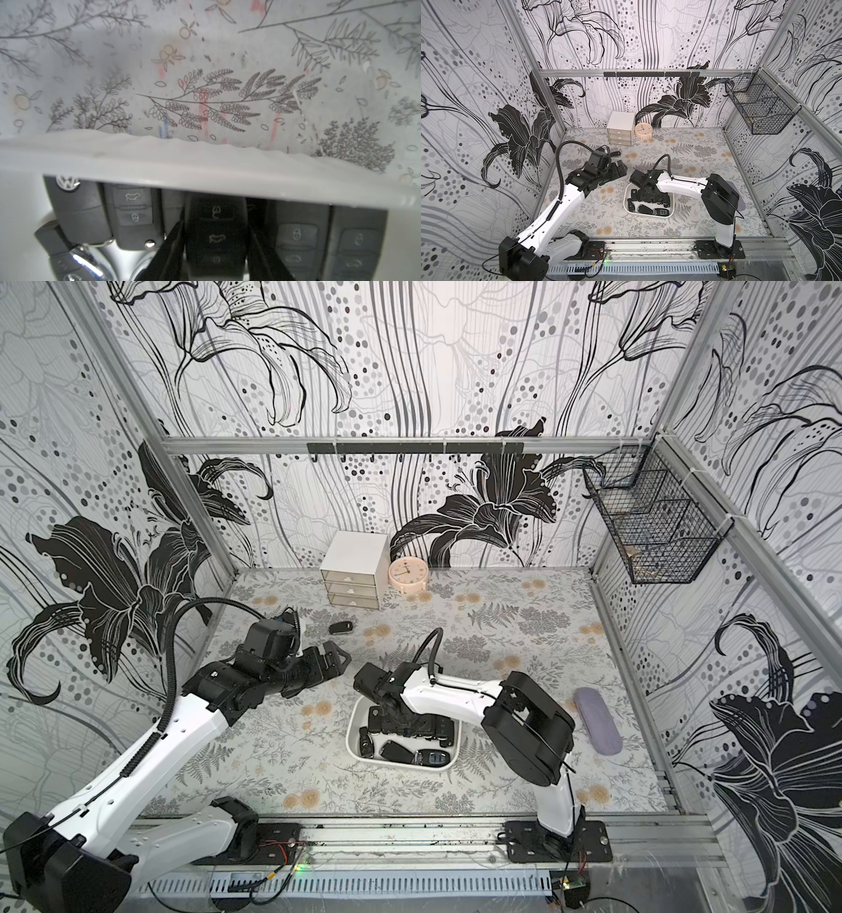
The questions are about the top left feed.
Input: Robot, how far forward along the gripper's pointing direction is the VW badge at [68, 181] from your fingertips? Use millimeters. A rough figure will do. Just the number.
Output: 7
Input: My camera shows the VW badge at [68, 181]; should I move up or down in this frame to point straight at it?
Output: up
Input: how far the key at [215, 234] from gripper fingers
Use millimeters. A rough figure will do. Just the number.
Output: 18
Input: How much do the fingers need to go left or right to get in line with the VW badge at [68, 181]? Use millimeters. A rough figure will do. Just the number. Count right as positive.
Output: -85
